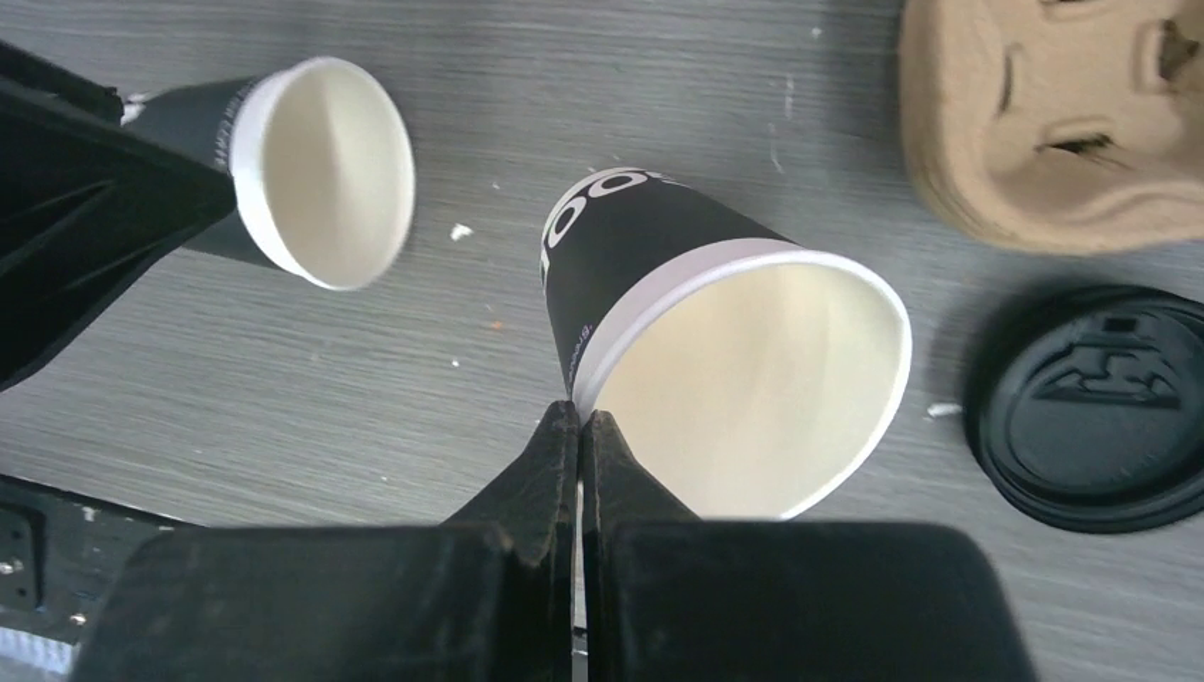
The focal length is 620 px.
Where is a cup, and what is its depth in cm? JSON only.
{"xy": [298, 128], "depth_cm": 22.2}
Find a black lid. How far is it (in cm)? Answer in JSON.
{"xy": [1085, 397], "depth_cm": 22.4}
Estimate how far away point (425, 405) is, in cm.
30.9
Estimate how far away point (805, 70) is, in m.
0.24
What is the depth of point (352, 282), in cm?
24.8
